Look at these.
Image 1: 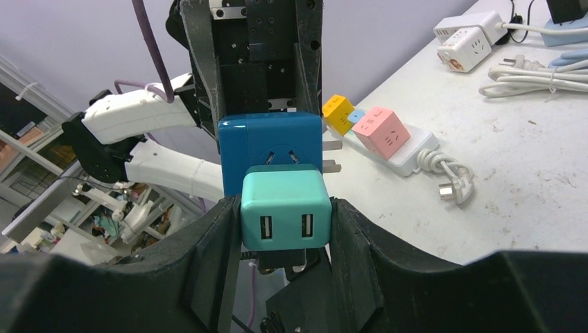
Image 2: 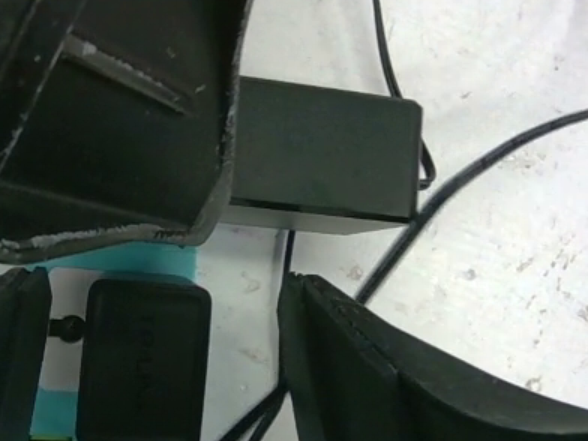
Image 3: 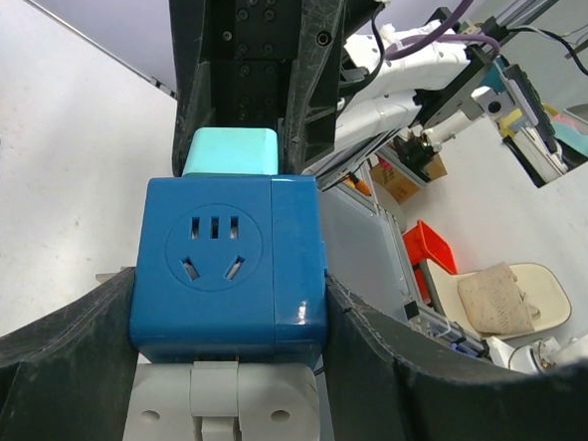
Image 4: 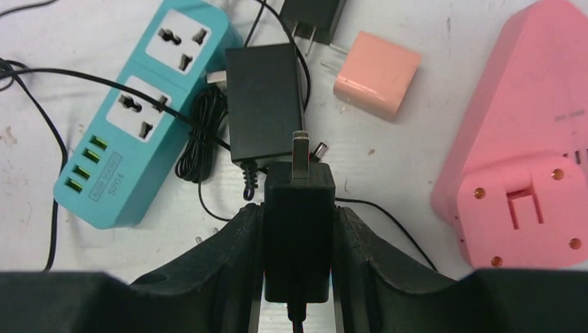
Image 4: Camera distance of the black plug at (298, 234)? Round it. Its depth is about 13 cm.
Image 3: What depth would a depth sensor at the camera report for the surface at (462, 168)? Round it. 293 cm from the camera.
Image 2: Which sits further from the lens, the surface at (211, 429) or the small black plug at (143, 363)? Looks like the surface at (211, 429).
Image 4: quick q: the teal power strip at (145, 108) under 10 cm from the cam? no
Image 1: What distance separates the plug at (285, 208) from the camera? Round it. Approximately 13 cm.
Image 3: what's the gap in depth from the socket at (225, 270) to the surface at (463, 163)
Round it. Approximately 281 cm.
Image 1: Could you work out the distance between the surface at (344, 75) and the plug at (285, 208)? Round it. Roughly 69 cm.
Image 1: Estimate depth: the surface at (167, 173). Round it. Approximately 50 cm.
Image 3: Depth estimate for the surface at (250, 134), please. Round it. That's 20 cm.
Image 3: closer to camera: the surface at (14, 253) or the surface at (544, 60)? The surface at (14, 253), by the look of it.
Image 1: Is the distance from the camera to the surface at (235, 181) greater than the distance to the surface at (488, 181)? no
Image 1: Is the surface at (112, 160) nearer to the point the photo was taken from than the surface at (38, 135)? yes
